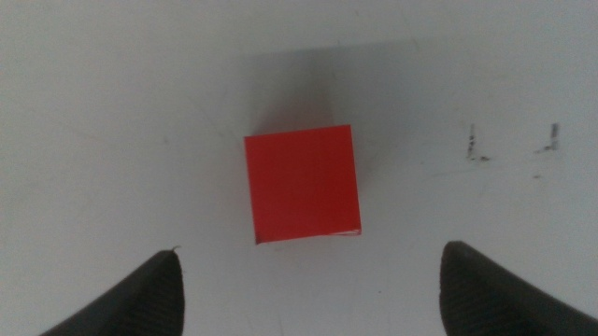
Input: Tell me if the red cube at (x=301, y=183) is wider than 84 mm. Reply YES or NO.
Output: NO
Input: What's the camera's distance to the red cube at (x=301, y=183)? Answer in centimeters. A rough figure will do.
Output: 19 cm
